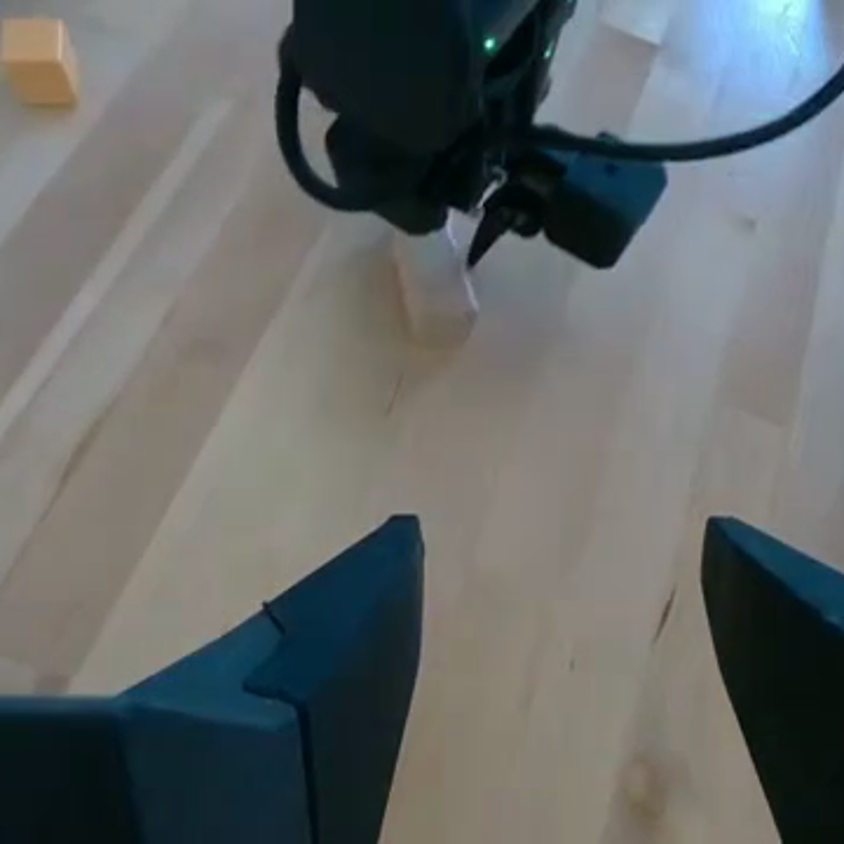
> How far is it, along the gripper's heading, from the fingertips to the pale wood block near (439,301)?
29.7 cm
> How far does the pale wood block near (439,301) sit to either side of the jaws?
3.7 cm to the left
